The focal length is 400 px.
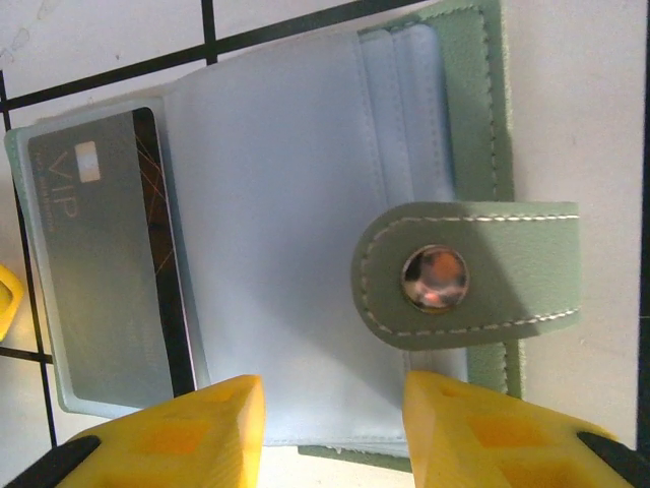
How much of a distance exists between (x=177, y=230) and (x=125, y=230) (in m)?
0.02

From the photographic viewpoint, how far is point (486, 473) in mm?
54

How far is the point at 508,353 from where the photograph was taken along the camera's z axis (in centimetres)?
8.6

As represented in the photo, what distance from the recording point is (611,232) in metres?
0.08

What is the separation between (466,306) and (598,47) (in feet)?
0.18

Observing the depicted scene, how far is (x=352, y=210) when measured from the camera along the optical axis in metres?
0.09

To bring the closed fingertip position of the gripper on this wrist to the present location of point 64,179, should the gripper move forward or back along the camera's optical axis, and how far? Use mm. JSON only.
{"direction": "forward", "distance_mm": 28}

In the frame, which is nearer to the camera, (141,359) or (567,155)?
(567,155)

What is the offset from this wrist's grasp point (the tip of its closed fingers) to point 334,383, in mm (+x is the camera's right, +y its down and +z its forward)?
(0, -2, 4)

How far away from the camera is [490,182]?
8.1cm

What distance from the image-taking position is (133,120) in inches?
4.24

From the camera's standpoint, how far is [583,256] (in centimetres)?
8.0

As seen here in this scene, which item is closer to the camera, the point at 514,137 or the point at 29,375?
the point at 514,137

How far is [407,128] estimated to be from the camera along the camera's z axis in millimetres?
82

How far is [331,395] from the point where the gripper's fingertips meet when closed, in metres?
0.005

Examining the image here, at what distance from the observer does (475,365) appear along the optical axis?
0.283 feet

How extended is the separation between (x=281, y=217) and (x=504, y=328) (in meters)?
0.05

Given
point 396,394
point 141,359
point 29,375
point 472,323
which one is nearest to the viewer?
point 472,323

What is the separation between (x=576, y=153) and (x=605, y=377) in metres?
0.05

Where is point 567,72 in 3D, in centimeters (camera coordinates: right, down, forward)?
(4.7, -3.4, 7.7)

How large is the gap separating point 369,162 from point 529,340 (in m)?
0.05

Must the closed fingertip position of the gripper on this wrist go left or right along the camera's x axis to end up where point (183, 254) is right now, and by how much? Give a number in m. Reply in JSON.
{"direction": "left", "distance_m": 0.041}

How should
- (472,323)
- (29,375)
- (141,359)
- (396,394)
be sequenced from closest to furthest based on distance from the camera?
(472,323), (396,394), (141,359), (29,375)

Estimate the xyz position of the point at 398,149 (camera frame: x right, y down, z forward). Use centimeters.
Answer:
(1.5, -2.0, 8.3)

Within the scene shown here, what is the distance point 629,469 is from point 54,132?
154 mm

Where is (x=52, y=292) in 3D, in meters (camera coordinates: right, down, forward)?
(-0.089, 0.014, 0.131)
